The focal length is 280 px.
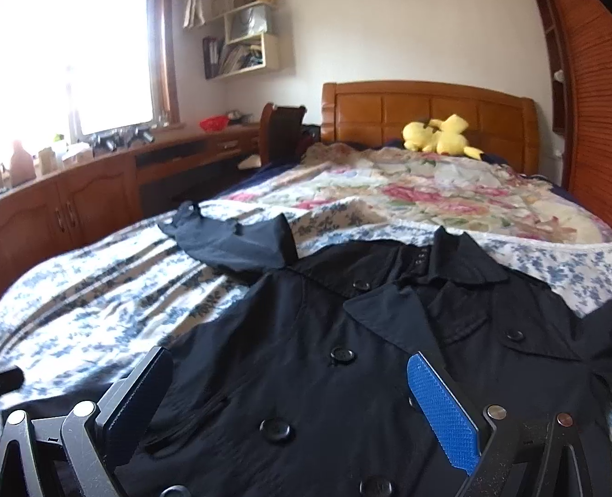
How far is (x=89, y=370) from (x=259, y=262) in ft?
0.89

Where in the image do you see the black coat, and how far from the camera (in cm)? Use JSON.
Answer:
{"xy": [344, 400], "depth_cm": 20.5}

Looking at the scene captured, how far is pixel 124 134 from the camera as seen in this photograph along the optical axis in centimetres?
119.1

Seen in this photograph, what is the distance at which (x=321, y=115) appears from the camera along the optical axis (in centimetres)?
187.1

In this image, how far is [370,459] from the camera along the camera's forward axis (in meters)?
0.15

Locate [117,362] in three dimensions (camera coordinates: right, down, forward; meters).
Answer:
(-0.212, 0.126, 0.249)

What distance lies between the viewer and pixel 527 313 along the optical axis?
279mm

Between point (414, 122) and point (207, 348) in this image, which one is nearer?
point (207, 348)

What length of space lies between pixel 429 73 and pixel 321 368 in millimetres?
1916

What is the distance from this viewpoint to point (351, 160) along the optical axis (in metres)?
1.41

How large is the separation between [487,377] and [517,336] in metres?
0.08

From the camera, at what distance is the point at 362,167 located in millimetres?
1278

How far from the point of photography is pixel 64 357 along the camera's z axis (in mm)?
240

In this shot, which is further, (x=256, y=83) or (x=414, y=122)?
(x=256, y=83)

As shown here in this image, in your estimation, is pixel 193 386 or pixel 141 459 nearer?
pixel 141 459

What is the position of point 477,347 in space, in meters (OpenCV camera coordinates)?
(0.192, 0.106, 0.259)

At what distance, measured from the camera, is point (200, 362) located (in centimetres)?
24.8

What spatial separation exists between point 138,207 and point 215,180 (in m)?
0.54
